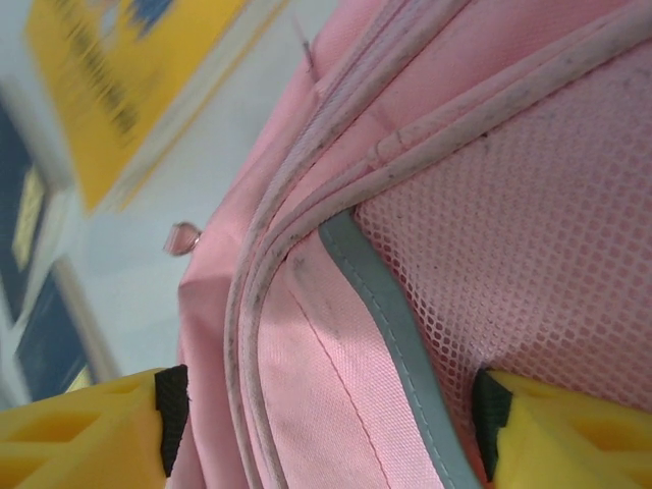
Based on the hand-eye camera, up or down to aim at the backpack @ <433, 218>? Direction: up.
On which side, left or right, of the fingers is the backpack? Easy: right.
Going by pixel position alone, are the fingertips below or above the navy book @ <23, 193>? In the photo, the fingertips are below the navy book @ <23, 193>.
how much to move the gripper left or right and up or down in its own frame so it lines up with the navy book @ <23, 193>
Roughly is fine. Move 0.25 m left and 0.03 m down.
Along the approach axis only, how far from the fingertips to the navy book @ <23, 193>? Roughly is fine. About 0.23 m, forward only.
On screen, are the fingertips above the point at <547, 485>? Yes.
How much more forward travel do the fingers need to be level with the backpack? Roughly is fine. About 0.01 m.
